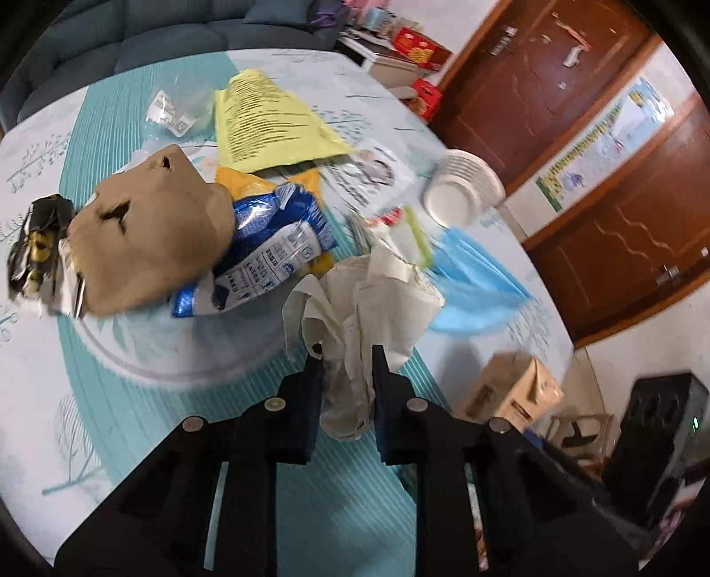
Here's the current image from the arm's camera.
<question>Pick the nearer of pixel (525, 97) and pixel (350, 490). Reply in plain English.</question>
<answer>In the comparison between pixel (525, 97) and pixel (350, 490), the closer to the camera is pixel (350, 490).</answer>
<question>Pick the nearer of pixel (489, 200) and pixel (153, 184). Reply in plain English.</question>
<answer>In the comparison between pixel (489, 200) and pixel (153, 184), the closer to the camera is pixel (153, 184).</answer>
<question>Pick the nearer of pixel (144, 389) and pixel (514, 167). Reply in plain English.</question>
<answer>In the comparison between pixel (144, 389) and pixel (514, 167), the closer to the camera is pixel (144, 389).</answer>
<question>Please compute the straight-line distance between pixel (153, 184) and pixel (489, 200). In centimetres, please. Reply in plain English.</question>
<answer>The actual distance between pixel (153, 184) and pixel (489, 200) is close to 27.8 cm.</answer>
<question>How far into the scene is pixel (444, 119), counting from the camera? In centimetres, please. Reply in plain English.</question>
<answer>The camera is separated from pixel (444, 119) by 192.4 cm.</answer>
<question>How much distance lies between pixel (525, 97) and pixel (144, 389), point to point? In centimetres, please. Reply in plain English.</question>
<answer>A string stretched from pixel (525, 97) to pixel (144, 389) would measure 233.5 cm.</answer>
